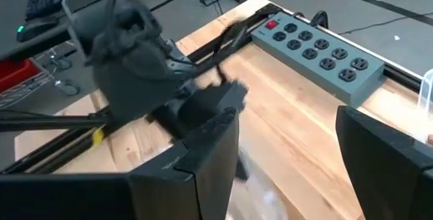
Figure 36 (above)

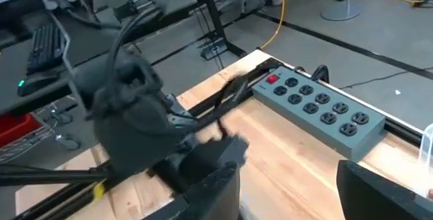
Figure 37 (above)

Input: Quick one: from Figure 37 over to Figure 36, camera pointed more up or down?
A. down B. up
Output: A. down
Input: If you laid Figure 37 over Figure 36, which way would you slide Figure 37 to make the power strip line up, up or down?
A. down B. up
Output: B. up
